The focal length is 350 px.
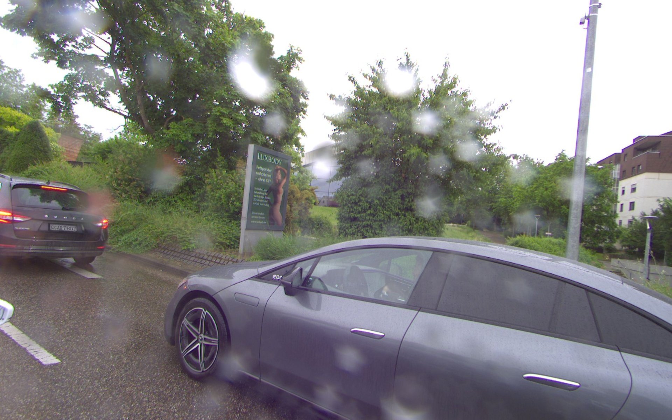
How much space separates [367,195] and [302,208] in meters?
3.32

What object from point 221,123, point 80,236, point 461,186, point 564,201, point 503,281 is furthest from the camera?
point 564,201

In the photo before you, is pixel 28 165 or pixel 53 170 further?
pixel 28 165

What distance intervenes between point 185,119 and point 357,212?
24.4ft

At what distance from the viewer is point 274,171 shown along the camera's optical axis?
8808 millimetres

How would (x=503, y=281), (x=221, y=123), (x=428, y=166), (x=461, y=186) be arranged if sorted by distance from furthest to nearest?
(x=221, y=123), (x=461, y=186), (x=428, y=166), (x=503, y=281)

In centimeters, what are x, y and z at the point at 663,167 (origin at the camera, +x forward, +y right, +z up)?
(5034, 4745, 732)

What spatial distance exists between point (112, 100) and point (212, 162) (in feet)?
25.5

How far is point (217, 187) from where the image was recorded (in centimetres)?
992

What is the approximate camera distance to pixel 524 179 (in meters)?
47.9

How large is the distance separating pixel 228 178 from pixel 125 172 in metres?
3.90

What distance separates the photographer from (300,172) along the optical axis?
2463cm

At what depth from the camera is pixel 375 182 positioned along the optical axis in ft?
24.6

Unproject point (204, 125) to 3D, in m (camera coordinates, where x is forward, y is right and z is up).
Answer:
(11.26, -4.32, 2.93)

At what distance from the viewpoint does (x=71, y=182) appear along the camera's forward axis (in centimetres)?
1659

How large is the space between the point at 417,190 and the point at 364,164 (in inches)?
59.1

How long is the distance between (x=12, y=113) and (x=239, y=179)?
43336 mm

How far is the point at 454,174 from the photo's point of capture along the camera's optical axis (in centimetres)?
744

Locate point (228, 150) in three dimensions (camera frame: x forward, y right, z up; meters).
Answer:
(11.40, -3.60, 2.19)

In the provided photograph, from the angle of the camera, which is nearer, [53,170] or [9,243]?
[9,243]

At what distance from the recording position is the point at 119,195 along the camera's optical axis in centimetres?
1137

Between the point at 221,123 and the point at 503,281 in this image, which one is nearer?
the point at 503,281

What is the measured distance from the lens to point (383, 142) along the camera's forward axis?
22.3 ft
